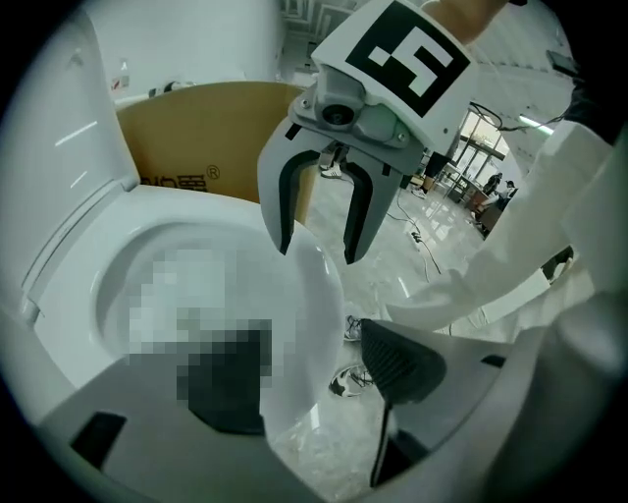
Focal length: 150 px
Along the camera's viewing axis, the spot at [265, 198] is 12.2 centimetres out.
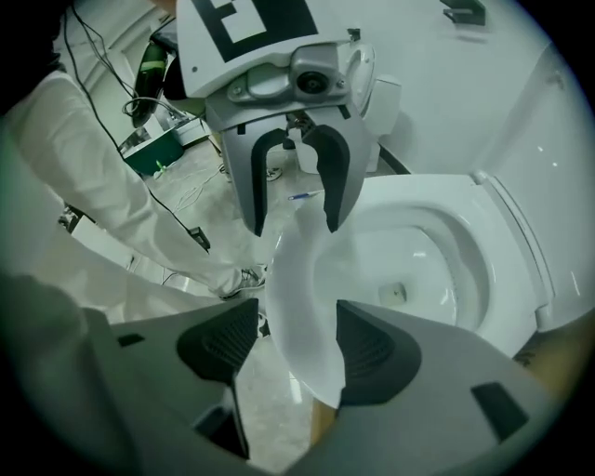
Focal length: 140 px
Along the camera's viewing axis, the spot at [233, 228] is 77.3 centimetres out.
